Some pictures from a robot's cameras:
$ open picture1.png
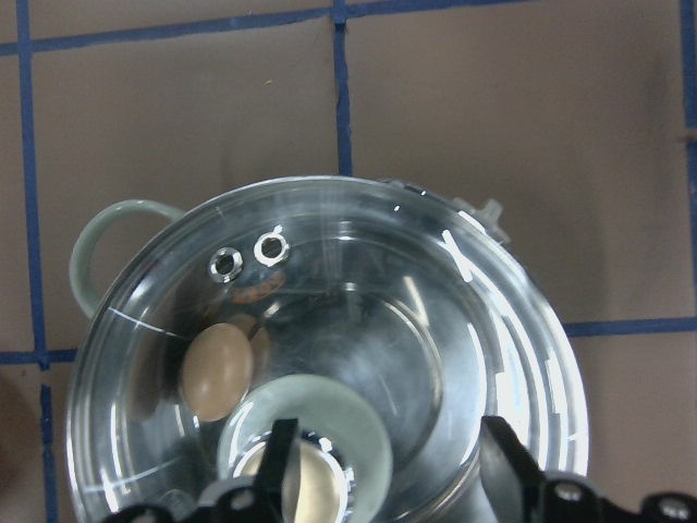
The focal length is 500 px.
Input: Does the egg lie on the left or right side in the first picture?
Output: left
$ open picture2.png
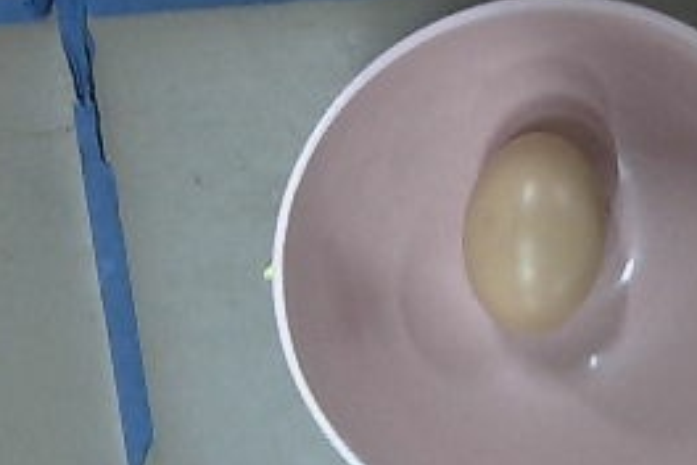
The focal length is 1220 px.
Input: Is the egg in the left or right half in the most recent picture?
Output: right
